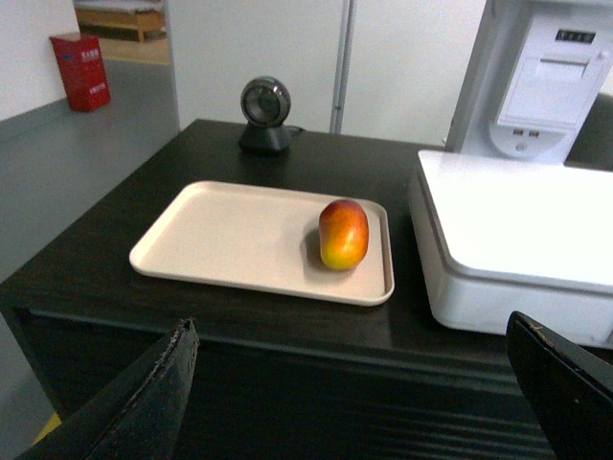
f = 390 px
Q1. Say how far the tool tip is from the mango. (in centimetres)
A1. 34.8 cm.

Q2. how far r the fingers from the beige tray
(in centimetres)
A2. 41.1 cm.

